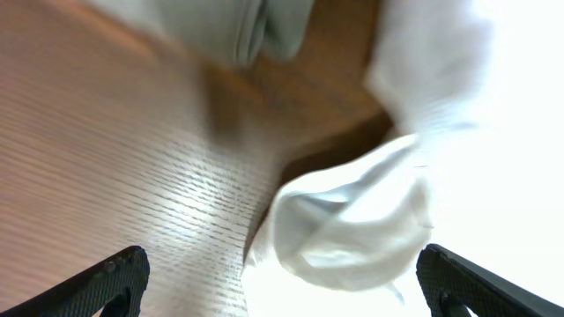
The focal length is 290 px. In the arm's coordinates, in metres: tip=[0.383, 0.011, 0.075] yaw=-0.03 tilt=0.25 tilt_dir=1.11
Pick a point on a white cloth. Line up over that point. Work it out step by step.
White cloth: pixel (467, 69)
Going straight down, the gripper lands at: (268, 181)
Gap right in the image ~ 0.121 m
Gap up in the image ~ 0.069 m
Image right, in the arm's axes = (cos(yaw), sin(yaw)) = (cos(-0.03), sin(-0.03)) = (1.000, -0.030)
Image up, in the arm's axes = (-sin(yaw), cos(yaw)) = (0.030, 1.000)
Move = gap right * image right + gap up * image up = 0.121 * (1.000, -0.030) + 0.069 * (0.030, 1.000) = (0.123, 0.065) m
Target = tip + move = (0.383, 0.011) + (0.123, 0.065) = (0.506, 0.076) m
Distance to move = sqrt(0.123**2 + 0.065**2) = 0.139 m
Lined up before moving (within 0.02 m)? 0.139 >= 0.02, so no
